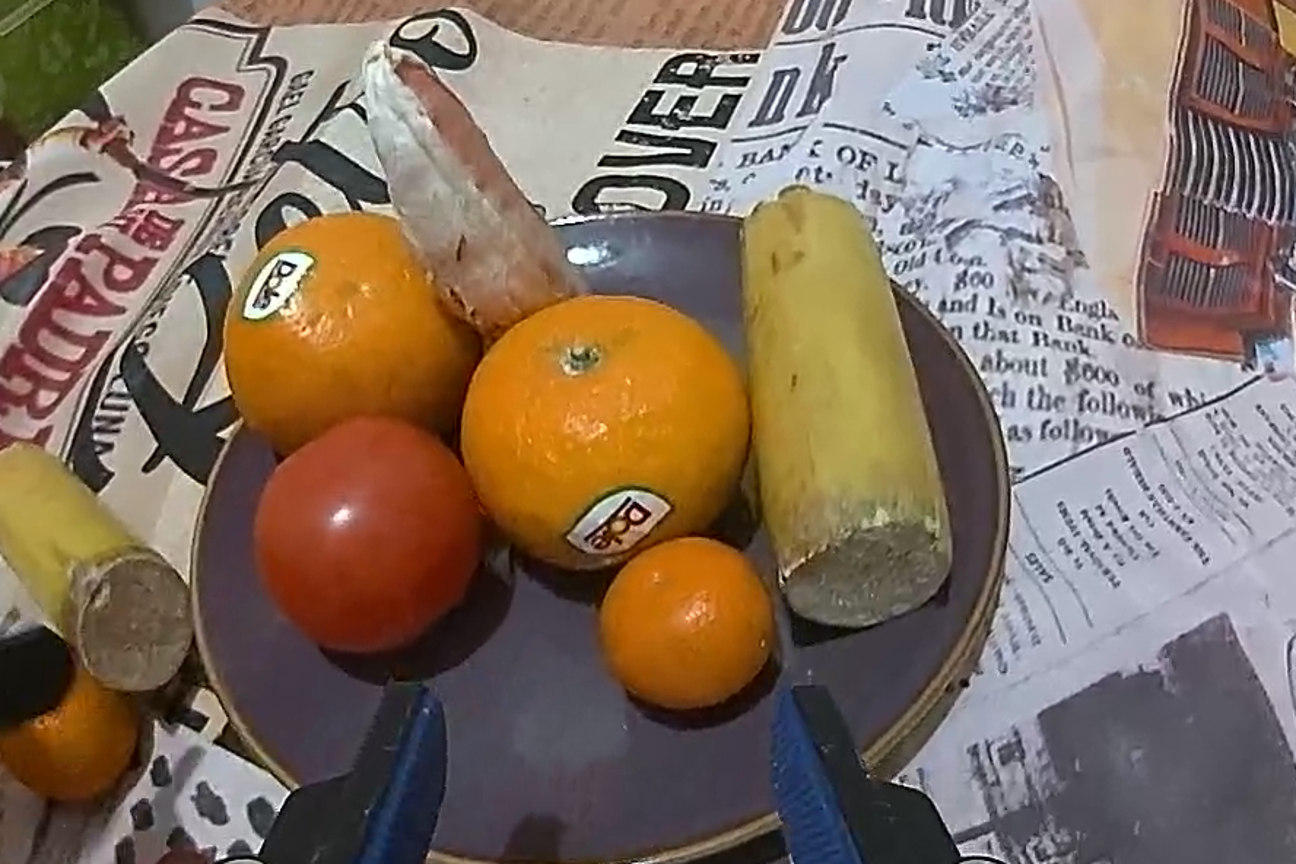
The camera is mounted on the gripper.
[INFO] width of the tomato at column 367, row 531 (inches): 2.0
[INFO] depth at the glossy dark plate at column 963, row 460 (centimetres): 19.0
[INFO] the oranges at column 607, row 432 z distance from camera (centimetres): 17.4
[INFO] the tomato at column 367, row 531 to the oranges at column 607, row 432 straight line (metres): 0.051
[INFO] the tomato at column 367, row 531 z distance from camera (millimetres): 172
